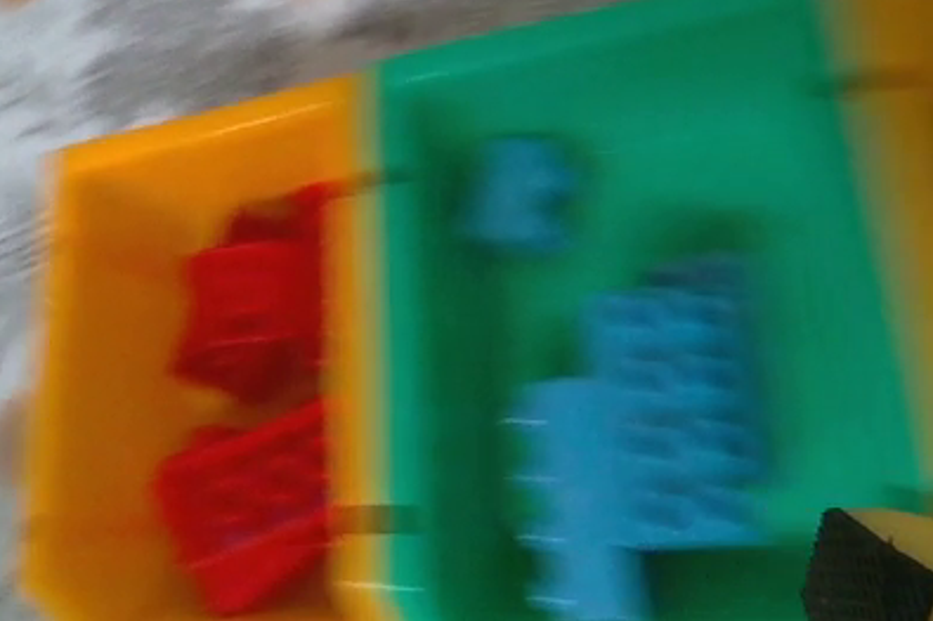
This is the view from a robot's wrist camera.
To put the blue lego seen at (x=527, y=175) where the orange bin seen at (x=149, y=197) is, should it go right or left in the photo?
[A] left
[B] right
A

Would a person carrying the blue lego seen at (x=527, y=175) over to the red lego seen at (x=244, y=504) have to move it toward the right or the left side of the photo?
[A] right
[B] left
B

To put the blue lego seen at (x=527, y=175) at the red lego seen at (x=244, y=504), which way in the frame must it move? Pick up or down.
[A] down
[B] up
A

